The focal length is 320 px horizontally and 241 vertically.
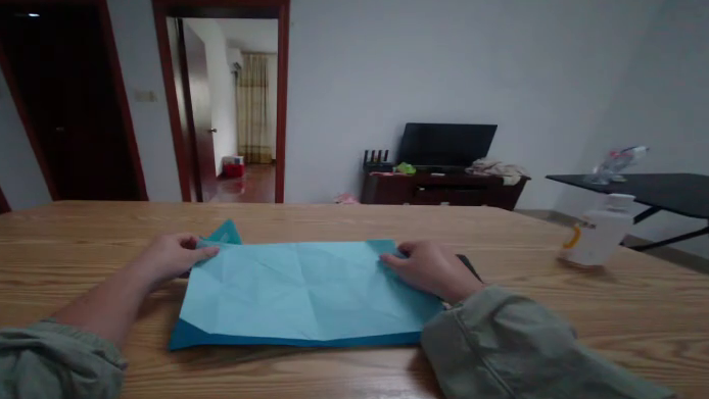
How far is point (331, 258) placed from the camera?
43.8 centimetres

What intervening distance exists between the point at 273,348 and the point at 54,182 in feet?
9.978

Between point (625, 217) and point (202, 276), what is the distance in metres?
0.640

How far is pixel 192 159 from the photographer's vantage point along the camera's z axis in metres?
2.584

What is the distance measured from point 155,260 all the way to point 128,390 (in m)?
0.171

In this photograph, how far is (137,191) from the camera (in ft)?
7.671

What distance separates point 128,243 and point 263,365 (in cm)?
43.0

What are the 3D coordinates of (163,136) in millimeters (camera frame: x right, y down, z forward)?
(-1416, -632, 2267)

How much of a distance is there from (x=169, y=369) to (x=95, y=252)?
37.1 centimetres

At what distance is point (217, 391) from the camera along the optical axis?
0.219m

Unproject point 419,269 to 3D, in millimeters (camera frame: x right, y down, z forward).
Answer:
(72, 108, 378)

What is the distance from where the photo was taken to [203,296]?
311 mm

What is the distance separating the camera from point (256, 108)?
5.478 m

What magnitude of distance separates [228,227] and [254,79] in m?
5.492

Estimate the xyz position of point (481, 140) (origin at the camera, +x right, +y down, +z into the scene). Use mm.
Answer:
(858, -524, 2700)

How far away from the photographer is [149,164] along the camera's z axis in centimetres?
230.9

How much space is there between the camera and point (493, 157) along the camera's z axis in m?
2.725

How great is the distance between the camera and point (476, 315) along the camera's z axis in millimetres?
292
